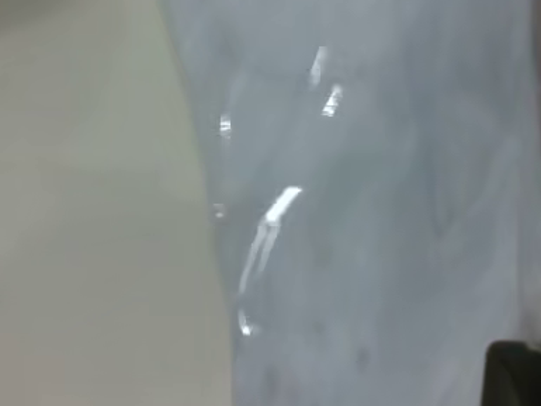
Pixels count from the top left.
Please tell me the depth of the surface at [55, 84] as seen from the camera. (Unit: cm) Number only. 40.1
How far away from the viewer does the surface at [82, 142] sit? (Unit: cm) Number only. 38.5
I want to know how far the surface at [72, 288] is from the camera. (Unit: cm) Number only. 36.5
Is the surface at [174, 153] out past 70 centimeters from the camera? Nope.
